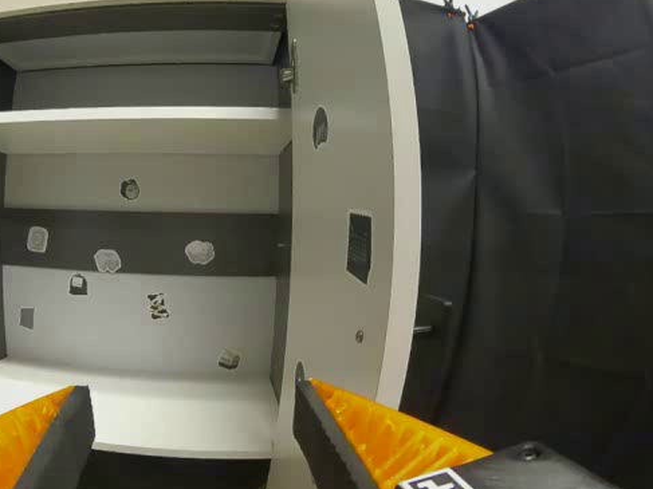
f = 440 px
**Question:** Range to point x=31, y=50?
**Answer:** 18.0 inches.

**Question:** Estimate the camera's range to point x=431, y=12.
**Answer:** 40.7 inches.

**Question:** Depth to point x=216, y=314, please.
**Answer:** 27.9 inches.

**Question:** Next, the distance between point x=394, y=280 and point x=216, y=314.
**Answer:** 22.1 inches.

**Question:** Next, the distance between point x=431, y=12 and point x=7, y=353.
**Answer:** 54.2 inches.

